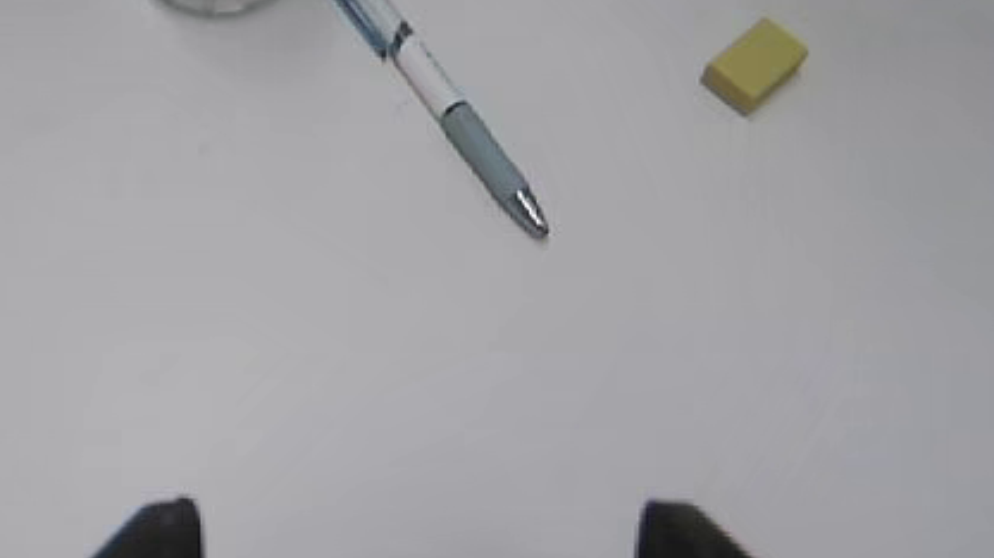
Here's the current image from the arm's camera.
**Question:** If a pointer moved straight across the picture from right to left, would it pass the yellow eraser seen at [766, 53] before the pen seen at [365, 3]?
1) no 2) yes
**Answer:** 2

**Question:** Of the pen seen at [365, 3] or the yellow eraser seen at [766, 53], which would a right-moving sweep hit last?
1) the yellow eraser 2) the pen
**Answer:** 1

